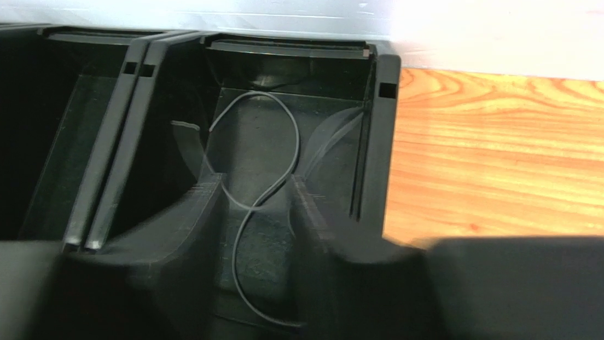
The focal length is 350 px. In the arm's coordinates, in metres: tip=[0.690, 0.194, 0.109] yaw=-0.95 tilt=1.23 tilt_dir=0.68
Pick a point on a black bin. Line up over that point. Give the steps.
Black bin: pixel (29, 110)
Spot straight below the gripper: (281, 208)
Gap right in the picture ≈ -0.170 m
Gap up in the picture ≈ 0.068 m
Picture right, in the arm's axes = (cos(yaw), sin(yaw)) = (cos(-0.95), sin(-0.95)) = (0.582, -0.813)
Picture up, in the arm's axes = (-sin(yaw), cos(yaw)) = (0.813, 0.582)
Move = gap right * picture right + gap up * picture up = -0.170 * (0.582, -0.813) + 0.068 * (0.813, 0.582) = (-0.044, 0.178) m
New position = tip + move = (0.690, 0.194) + (-0.044, 0.178) = (0.646, 0.372) m
Length of the move = sqrt((-0.044)^2 + 0.178^2) = 0.183 m
Lined up before moving (within 0.02 m)? 0.183 >= 0.02, so no
